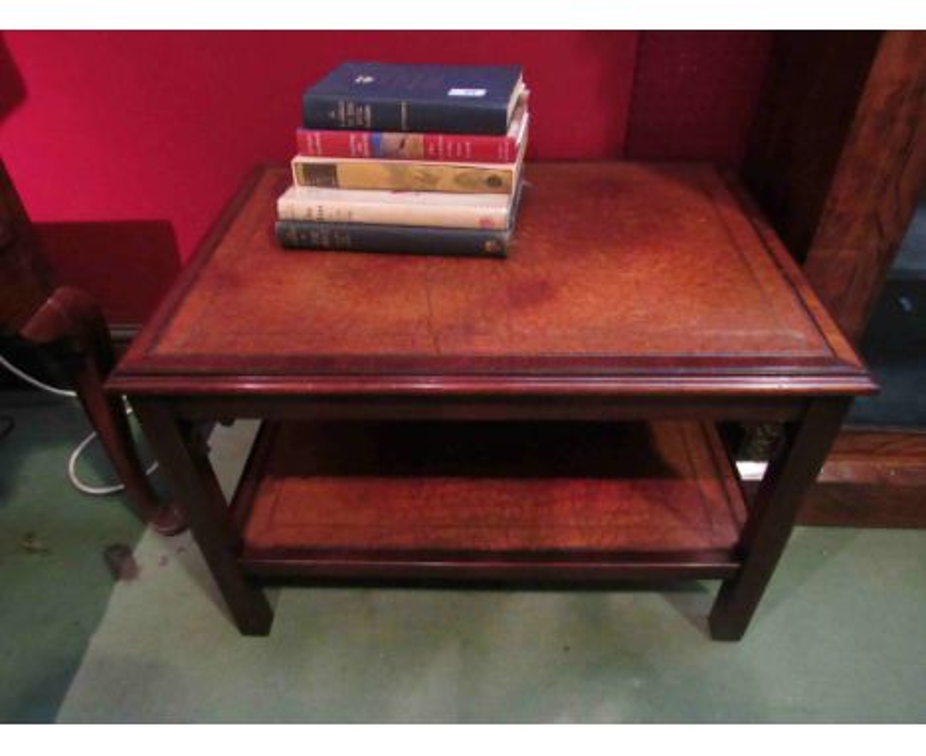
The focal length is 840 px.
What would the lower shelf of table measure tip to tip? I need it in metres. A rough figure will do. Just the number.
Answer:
0.57
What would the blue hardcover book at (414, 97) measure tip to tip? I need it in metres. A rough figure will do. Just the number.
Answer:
0.20
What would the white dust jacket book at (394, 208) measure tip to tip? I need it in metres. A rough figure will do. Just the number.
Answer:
0.23
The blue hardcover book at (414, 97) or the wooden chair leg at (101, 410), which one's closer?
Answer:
blue hardcover book
